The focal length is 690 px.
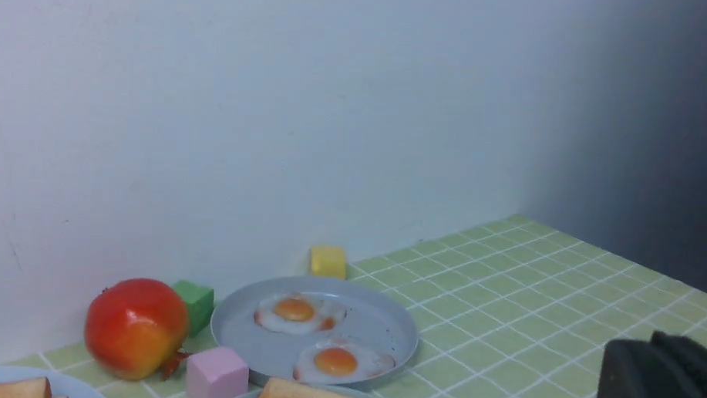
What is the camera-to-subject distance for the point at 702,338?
0.714 meters

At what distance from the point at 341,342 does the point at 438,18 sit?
0.368 metres

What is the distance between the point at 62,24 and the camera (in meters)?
0.507

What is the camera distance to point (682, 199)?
4.636ft

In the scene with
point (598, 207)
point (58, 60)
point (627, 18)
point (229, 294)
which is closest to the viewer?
point (58, 60)

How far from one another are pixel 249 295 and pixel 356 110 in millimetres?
218

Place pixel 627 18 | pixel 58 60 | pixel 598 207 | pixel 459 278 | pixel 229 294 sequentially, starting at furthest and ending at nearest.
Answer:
pixel 598 207
pixel 627 18
pixel 459 278
pixel 229 294
pixel 58 60

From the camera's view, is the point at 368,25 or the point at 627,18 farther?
the point at 627,18

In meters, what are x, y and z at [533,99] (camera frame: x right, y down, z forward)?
(0.243, -0.134, 0.939)

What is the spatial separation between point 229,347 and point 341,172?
0.756 feet

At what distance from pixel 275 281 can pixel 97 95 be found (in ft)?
0.822

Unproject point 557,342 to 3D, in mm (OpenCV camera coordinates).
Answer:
(202, 142, 679)

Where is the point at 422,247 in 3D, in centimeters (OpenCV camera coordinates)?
(8.6, 6.2, 86.9)

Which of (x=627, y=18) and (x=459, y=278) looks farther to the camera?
(x=627, y=18)

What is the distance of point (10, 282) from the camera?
21.53 inches

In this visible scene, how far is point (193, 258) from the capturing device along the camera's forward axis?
650mm

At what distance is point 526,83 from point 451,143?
154 millimetres

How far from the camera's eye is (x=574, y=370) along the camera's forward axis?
632 millimetres

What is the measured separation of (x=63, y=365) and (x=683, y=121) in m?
1.144

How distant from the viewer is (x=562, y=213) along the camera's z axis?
110.3 cm

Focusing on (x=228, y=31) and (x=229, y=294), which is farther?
(x=229, y=294)

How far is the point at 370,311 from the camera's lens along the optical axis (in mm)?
680

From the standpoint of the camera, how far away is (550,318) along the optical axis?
2.386 ft
